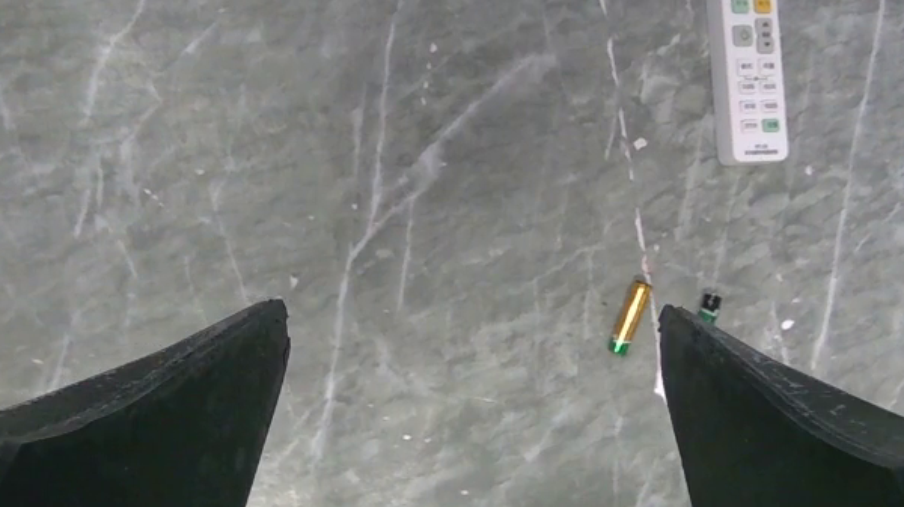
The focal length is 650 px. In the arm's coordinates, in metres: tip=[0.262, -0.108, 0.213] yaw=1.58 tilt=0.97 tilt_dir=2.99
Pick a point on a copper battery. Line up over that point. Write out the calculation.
Copper battery: at (638, 294)
Spot straight below the gripper: (402, 297)
Error right in the image ≈ 0.130 m
Error up in the image ≈ 0.003 m
Image right, in the arm's axes = (cos(yaw), sin(yaw)) = (cos(1.58), sin(1.58)) = (-0.009, 1.000)
Image up, in the arm's axes = (-sin(yaw), cos(yaw)) = (-1.000, -0.009)
Move = error right · image right + error up · image up = 0.130 · (-0.009, 1.000) + 0.003 · (-1.000, -0.009) = (-0.004, 0.130) m
Goal = tip + move = (0.262, -0.108) + (-0.004, 0.130) = (0.258, 0.022) m
Distance to move = √((-0.004)² + 0.130²) = 0.130 m
Lined up to begin with (within 0.02 m)? 0.130 ≥ 0.02, so no
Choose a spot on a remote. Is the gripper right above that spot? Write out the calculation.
Remote: at (745, 42)
Spot straight below the gripper: (402, 297)
Error right in the image ≈ 0.187 m
Error up in the image ≈ 0.144 m
Image right, in the arm's axes = (cos(yaw), sin(yaw)) = (cos(1.58), sin(1.58)) = (-0.009, 1.000)
Image up, in the arm's axes = (-sin(yaw), cos(yaw)) = (-1.000, -0.009)
Move = error right · image right + error up · image up = 0.187 · (-0.009, 1.000) + 0.144 · (-1.000, -0.009) = (-0.146, 0.186) m
Goal = tip + move = (0.262, -0.108) + (-0.146, 0.186) = (0.116, 0.078) m
Distance to move = √((-0.146)² + 0.186²) = 0.236 m
Lined up (within 0.02 m)? 0.236 ≥ 0.02, so no
